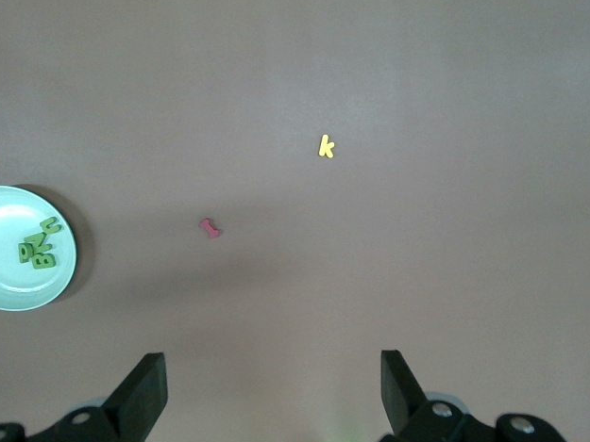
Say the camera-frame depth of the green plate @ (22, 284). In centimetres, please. roughly 59 centimetres
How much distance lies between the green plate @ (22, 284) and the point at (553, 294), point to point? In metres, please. roughly 0.91 metres
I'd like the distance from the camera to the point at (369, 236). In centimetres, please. roughly 61 centimetres
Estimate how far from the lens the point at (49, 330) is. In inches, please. roughly 24 inches
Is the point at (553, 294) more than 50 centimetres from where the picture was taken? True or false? true
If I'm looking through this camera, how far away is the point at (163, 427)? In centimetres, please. roughly 66 centimetres
